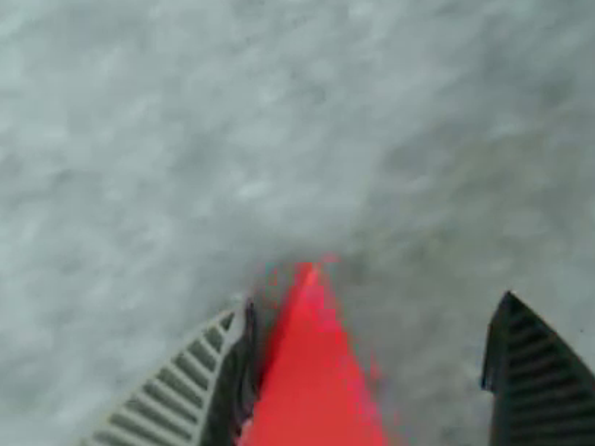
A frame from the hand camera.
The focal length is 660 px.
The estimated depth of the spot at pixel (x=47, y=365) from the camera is 116 millimeters.
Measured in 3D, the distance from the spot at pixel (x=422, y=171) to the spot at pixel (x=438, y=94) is 14 millimeters.
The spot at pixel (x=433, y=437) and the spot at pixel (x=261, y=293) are 48 millimeters apart.
